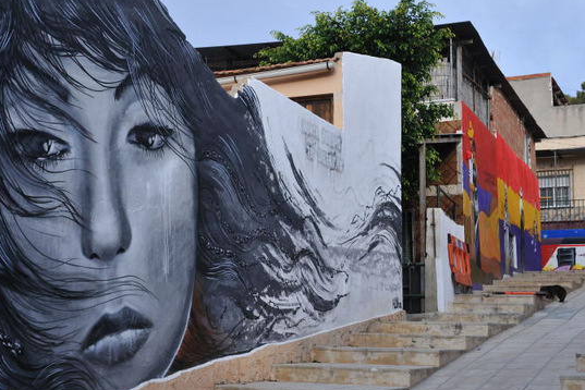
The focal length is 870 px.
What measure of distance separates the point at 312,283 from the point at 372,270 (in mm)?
2211

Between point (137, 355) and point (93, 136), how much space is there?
6.51 ft

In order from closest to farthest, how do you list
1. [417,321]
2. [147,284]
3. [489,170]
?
[147,284] → [417,321] → [489,170]

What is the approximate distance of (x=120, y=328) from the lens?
24.5 ft

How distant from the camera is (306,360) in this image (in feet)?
35.7

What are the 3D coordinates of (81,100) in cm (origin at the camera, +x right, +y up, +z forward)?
(-176, 79, 720)

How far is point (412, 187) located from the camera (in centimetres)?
1733

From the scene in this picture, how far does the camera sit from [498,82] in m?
24.5

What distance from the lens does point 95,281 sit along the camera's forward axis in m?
7.19

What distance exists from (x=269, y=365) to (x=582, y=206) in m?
28.7

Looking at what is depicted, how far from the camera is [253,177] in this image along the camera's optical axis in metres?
9.85

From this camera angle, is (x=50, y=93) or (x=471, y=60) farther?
(x=471, y=60)

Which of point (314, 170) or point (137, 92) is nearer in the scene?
point (137, 92)

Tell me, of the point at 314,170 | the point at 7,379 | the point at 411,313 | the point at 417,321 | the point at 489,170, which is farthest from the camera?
the point at 489,170

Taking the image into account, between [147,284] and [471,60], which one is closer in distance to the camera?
[147,284]

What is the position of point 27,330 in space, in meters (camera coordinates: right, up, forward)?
(-1.99, -1.02, 6.49)

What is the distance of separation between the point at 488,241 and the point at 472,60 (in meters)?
4.73

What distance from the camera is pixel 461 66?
20.7 meters

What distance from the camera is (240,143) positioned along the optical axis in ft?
31.6

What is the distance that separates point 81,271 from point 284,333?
3866mm

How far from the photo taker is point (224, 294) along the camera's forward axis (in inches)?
358

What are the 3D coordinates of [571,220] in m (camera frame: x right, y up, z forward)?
(11.46, -1.05, 35.94)

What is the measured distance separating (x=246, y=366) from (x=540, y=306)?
811cm
